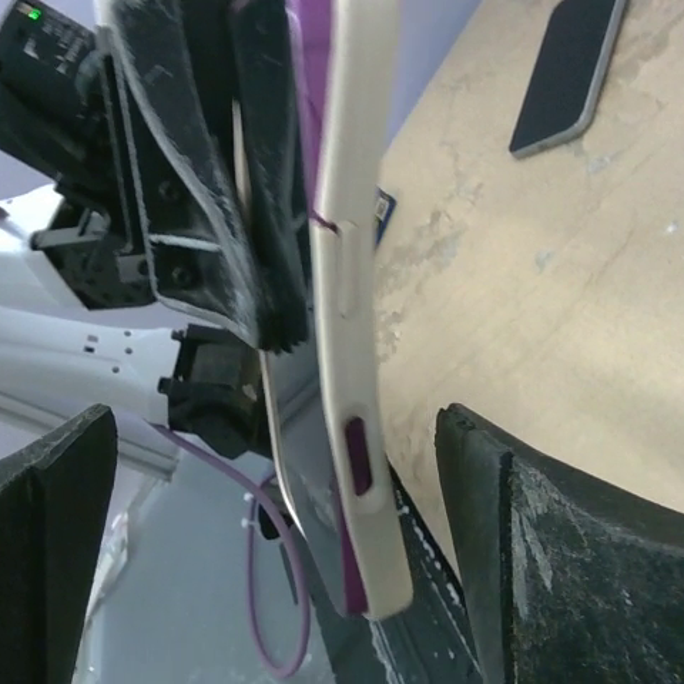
Operator: If the end effector travels 700 millimeters straight along where it's pointed, does it stop short of the phone @ 555,128? Answer yes or no.
Robot: no
Operator: Horizontal alignment with the phone @ 555,128 requires moving which way, left or right? Tell me briefly.
Robot: Hmm, right.
